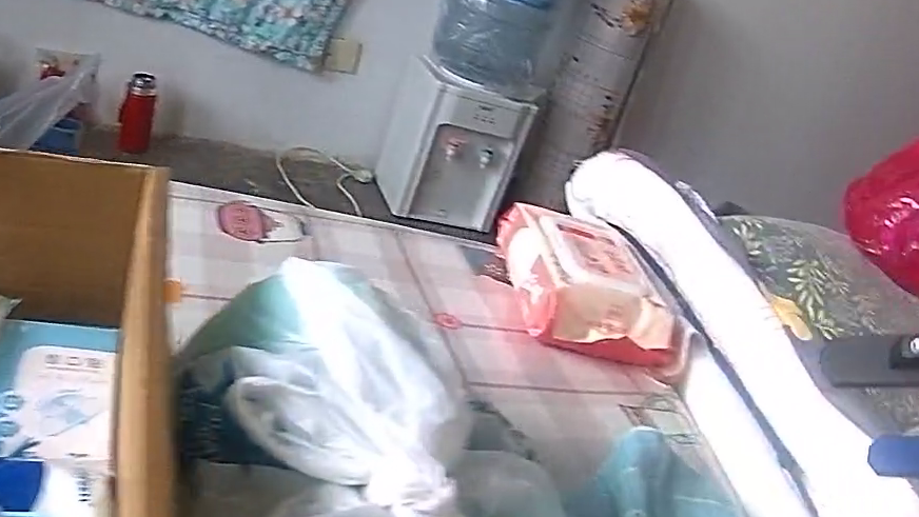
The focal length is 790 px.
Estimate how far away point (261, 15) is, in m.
1.765
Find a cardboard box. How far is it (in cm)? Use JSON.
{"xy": [69, 233], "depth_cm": 41.1}
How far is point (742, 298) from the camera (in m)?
0.593
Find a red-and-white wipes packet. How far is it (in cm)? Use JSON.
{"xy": [584, 290], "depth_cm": 58.9}
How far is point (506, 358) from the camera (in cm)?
57.8
